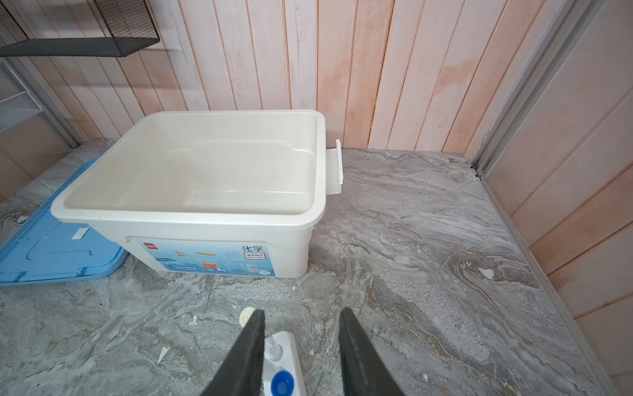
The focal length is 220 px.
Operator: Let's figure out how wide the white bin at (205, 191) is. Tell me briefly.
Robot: Somewhere near 342 mm.
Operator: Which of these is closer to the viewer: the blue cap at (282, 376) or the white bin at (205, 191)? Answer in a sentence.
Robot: It's the blue cap.
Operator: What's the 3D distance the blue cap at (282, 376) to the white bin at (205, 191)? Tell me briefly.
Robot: Roughly 420 mm.
